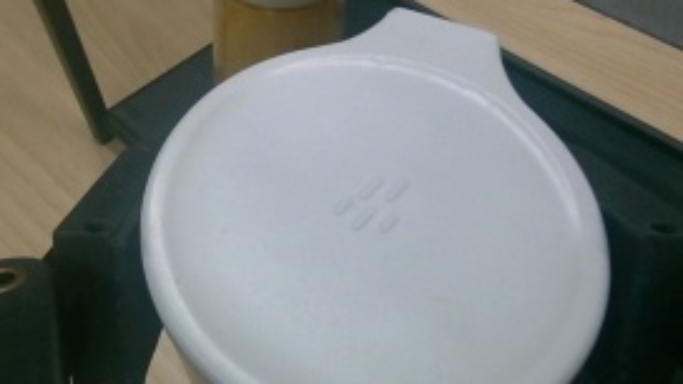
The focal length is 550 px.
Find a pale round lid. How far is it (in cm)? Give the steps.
Pixel: (377, 252)
Edges: (169, 330), (578, 170)
Apparent size = √((578 - 169)² + (330 - 170)²) = 439 px
Physical size ≈ 6.1 cm
Distance = focal length · physical size / apparent size = 550 · 6.1 / 439 = 7.6 cm
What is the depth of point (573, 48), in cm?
40.2
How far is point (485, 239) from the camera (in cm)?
7.3
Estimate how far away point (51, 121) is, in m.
0.342
